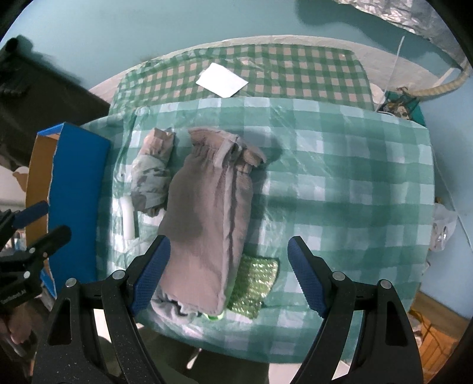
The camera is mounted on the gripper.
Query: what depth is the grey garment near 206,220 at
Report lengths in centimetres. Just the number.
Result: 18.0
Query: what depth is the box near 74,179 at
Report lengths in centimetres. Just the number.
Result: 21.7
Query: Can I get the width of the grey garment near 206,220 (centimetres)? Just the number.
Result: 8.8
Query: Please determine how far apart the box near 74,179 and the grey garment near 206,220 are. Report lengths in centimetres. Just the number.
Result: 23.7
